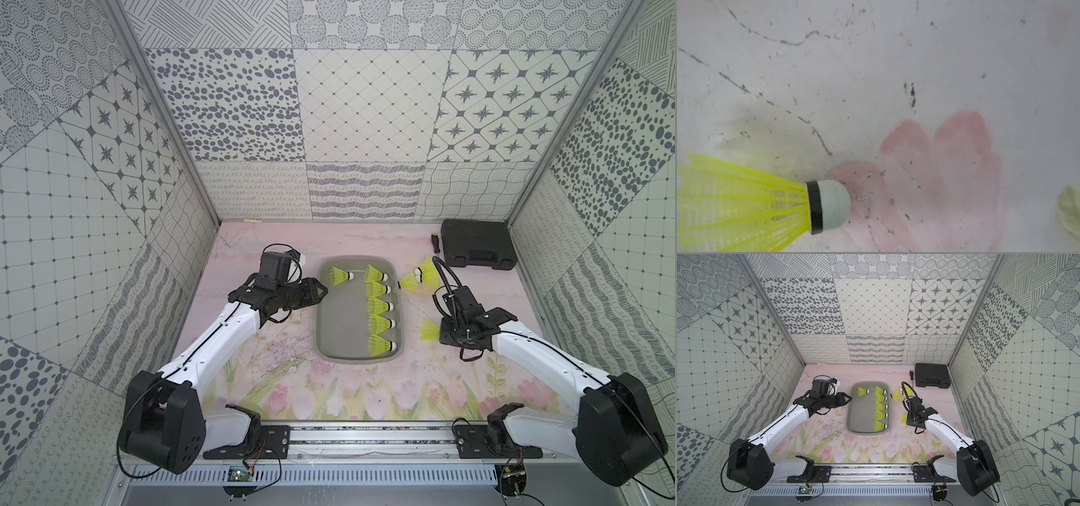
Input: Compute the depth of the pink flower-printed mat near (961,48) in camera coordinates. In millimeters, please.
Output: 149
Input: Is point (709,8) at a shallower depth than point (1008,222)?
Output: Yes
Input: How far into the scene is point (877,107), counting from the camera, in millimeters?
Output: 142
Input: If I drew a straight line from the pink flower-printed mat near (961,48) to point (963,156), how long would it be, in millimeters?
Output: 58
